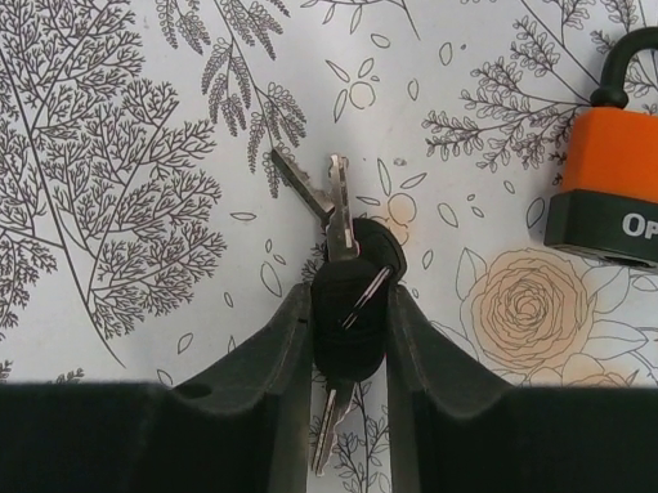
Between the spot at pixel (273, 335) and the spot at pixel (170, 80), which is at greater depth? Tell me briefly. The spot at pixel (170, 80) lies farther out.
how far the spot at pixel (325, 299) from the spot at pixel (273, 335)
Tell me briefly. Roughly 41 mm in a straight line.
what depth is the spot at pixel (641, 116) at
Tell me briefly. I'd say 134 mm.
